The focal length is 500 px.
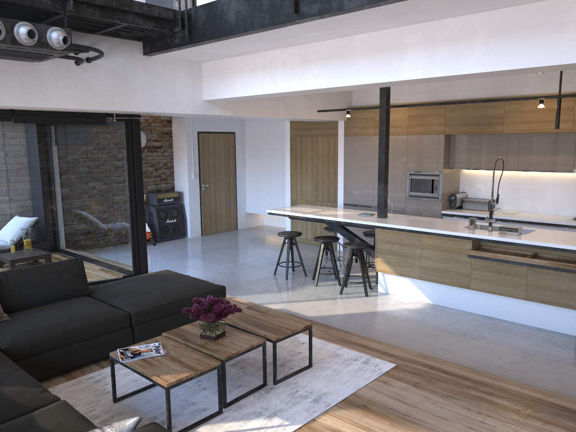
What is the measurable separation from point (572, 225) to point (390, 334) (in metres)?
3.08

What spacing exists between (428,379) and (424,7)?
2.71 meters

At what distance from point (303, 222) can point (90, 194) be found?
4309 millimetres

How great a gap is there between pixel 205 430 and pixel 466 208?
5.78m

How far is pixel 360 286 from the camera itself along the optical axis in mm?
6651

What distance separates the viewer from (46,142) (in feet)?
18.5

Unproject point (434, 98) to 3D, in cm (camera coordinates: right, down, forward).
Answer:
(219, -187, 746)

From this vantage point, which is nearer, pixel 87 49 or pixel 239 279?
pixel 87 49

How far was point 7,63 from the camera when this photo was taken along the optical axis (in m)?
4.52

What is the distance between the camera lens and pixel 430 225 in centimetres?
596

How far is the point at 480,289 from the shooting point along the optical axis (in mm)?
5394

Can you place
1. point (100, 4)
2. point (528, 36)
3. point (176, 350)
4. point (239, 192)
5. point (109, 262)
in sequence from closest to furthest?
point (176, 350) → point (528, 36) → point (100, 4) → point (109, 262) → point (239, 192)

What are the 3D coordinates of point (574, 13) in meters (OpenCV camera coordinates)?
(1.95, -1.43, 3.40)

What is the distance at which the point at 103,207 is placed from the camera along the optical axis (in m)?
6.06

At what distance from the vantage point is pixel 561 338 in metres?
4.83

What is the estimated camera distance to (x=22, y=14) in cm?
439

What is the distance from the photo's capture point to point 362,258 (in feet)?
20.5

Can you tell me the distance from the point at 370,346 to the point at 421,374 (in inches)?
23.6

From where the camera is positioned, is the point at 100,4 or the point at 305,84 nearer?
the point at 100,4

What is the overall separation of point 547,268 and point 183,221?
276 inches

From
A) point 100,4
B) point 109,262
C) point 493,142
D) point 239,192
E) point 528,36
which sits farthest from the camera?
point 239,192

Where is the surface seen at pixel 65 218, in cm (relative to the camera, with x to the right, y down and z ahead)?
(-261, -6, 585)

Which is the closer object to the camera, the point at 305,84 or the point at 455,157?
the point at 305,84
